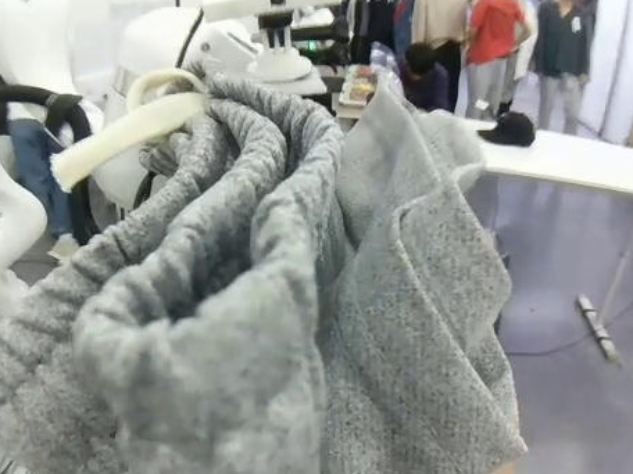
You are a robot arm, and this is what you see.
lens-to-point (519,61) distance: 377 cm
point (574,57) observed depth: 380 cm
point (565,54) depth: 379 cm
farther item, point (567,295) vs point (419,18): point (419,18)
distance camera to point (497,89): 375 cm
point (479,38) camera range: 357 cm
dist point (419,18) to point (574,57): 141 cm
